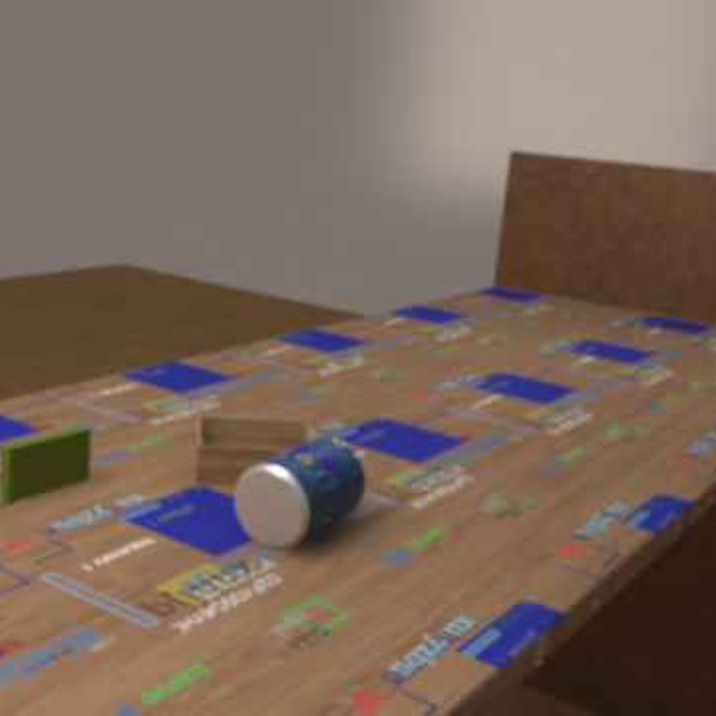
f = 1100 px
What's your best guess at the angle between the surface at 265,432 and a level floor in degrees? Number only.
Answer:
90
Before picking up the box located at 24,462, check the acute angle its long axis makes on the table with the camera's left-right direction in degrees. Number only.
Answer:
54
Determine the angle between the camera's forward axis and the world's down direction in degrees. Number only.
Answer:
76
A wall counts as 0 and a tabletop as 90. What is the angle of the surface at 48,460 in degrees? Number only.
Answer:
0
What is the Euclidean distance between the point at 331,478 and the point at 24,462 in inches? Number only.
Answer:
11
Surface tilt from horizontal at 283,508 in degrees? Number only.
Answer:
90
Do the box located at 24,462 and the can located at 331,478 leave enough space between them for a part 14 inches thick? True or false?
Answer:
False.
